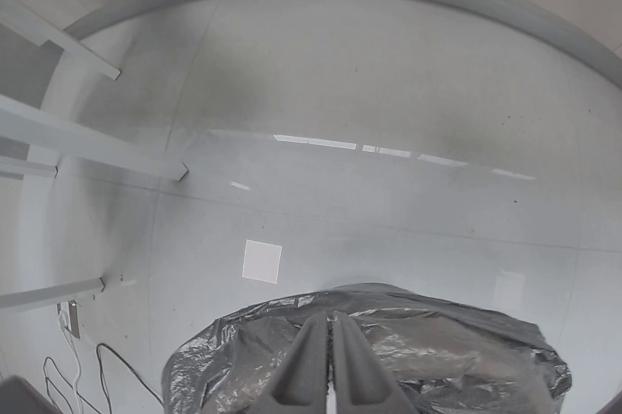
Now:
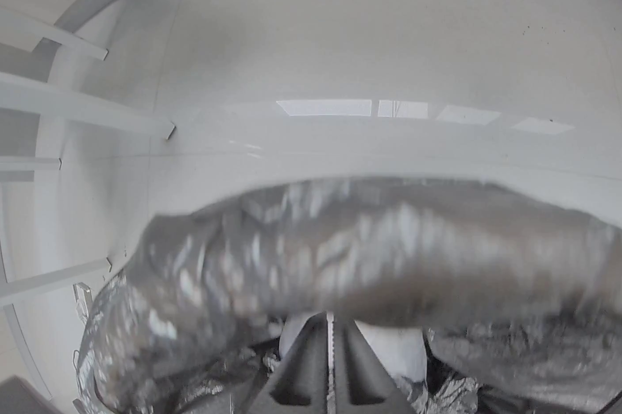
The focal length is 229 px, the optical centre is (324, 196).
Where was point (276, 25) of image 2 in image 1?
[291, 90]
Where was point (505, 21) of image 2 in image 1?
[489, 105]
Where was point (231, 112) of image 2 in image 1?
[244, 166]
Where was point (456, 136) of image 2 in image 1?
[436, 209]
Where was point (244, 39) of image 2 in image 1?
[260, 97]
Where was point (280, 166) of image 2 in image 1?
[285, 222]
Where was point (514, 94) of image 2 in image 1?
[488, 173]
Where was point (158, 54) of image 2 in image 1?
[172, 91]
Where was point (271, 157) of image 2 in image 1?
[278, 213]
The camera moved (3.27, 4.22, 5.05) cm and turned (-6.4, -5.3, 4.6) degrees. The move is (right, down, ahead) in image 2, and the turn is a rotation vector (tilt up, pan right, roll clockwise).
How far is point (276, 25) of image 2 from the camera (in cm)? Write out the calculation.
Match in image 1: (291, 90)
Lens distortion: too large to triangulate
Estimated depth ≈ 28.5 cm
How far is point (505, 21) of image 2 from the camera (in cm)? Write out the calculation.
Match in image 1: (489, 105)
Lens distortion: too large to triangulate
Estimated depth ≈ 22.6 cm
